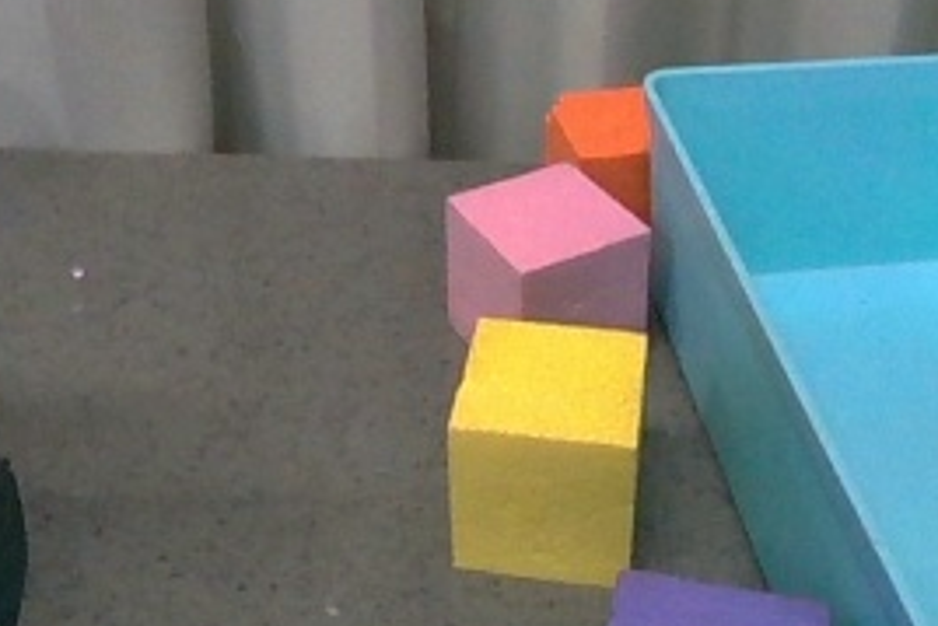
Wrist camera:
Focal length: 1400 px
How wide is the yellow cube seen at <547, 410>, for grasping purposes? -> Roughly 2.3 inches
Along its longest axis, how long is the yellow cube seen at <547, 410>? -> Roughly 3.3 inches
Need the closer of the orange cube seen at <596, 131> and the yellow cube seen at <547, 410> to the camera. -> The yellow cube
